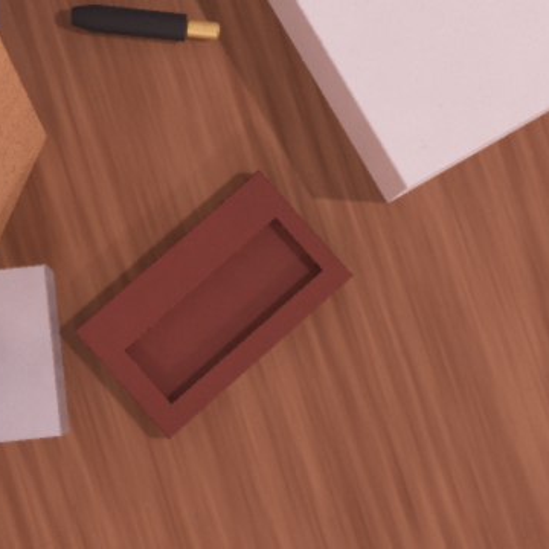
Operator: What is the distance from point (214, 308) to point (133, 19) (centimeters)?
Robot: About 10 centimetres.
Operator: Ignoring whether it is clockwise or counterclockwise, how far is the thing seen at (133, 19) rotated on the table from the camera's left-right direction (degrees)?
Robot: About 6°.
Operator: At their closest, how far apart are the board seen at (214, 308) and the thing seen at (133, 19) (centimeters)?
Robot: About 5 centimetres.
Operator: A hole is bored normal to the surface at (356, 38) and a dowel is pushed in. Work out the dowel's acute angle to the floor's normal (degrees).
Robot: About 0°.
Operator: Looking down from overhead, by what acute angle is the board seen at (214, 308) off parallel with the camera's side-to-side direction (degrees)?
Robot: About 42°.
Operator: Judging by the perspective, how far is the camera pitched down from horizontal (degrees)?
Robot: About 83°.
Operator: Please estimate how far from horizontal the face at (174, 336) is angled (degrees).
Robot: About 0°.
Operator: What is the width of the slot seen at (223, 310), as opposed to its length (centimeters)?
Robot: About 2 centimetres.
